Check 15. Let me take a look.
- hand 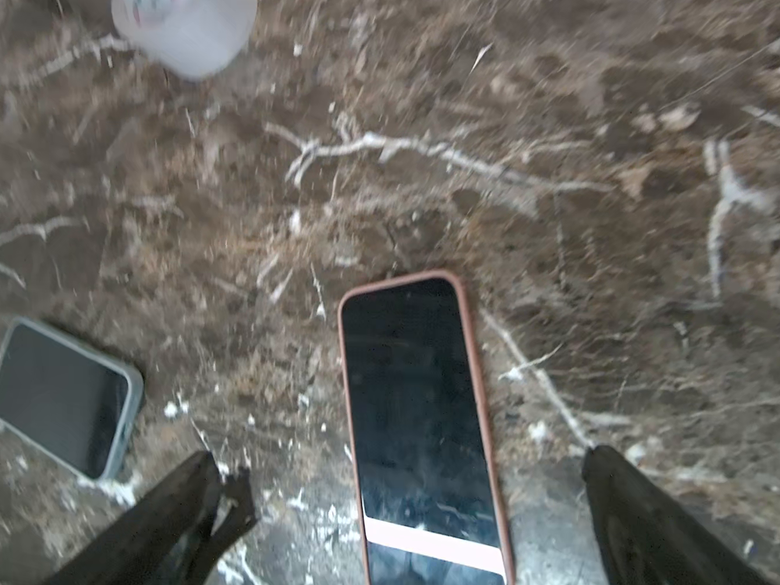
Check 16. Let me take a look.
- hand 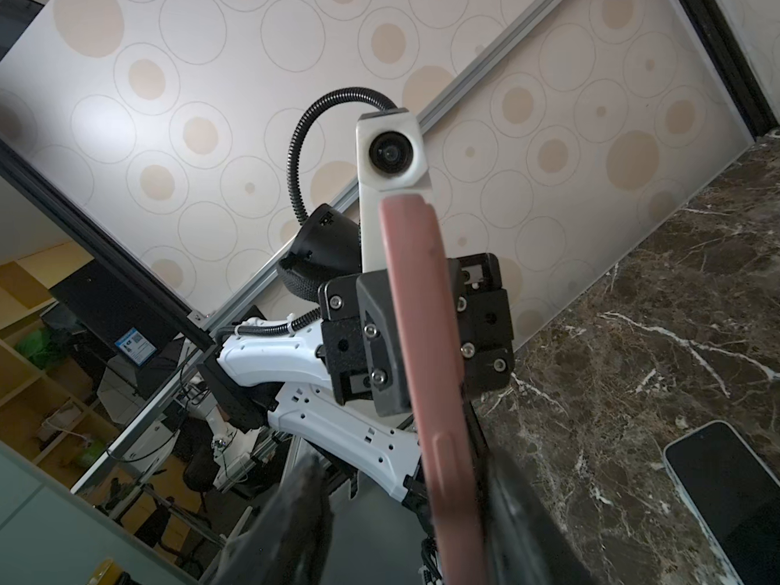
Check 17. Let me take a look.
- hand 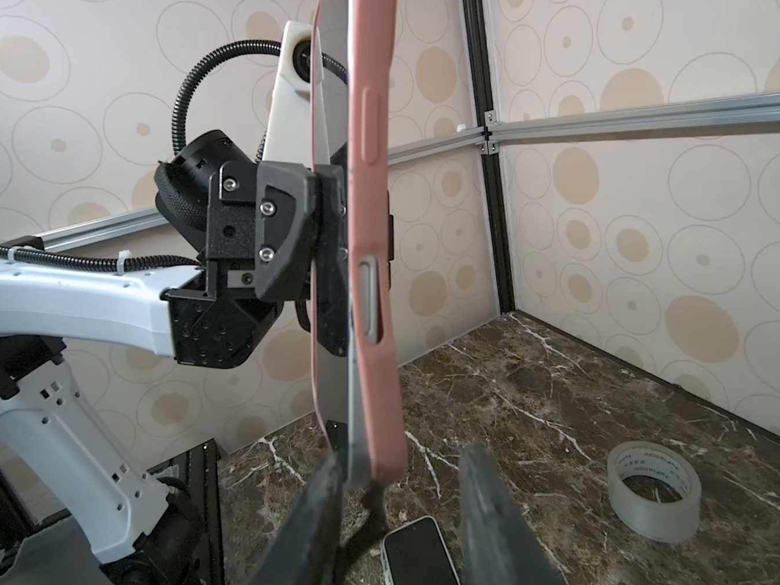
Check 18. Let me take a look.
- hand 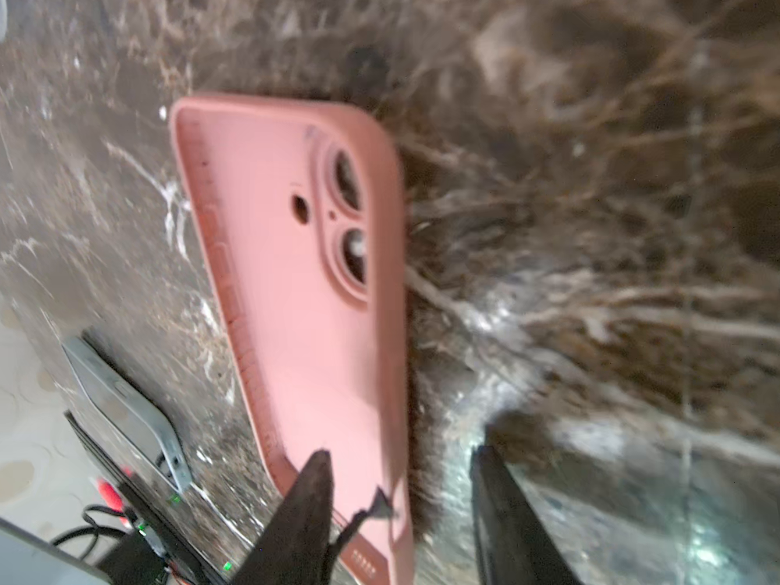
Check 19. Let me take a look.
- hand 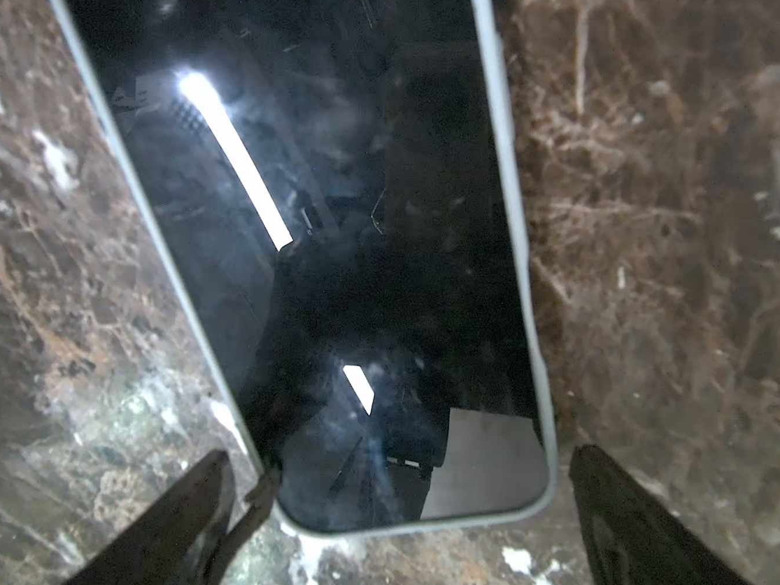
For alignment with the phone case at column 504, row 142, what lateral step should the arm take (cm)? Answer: 1.9 centimetres right
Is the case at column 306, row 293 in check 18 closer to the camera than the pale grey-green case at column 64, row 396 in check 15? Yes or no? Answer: yes
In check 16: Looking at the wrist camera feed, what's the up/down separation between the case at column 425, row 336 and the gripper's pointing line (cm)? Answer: 3.8 centimetres up
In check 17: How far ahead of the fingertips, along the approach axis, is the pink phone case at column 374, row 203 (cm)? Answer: about 3.1 centimetres
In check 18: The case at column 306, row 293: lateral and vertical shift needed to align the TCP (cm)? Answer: 2.6 centimetres left, then 2.7 centimetres up
